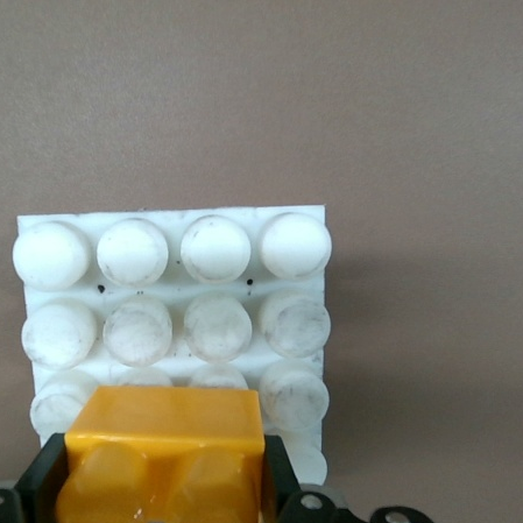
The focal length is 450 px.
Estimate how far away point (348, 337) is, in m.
0.207
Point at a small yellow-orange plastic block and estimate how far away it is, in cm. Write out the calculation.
Pixel: (162, 481)
Edges: (68, 467), (262, 476)
Span in the image = √((262 - 68)² + (476 - 467)²) = 194 px
Physical span ≈ 6.0 cm
Depth = focal length × physical span / span in the image = 450 × 6.0 / 194 = 13.9 cm
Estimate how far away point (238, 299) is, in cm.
19.8
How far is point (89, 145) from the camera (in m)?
0.187
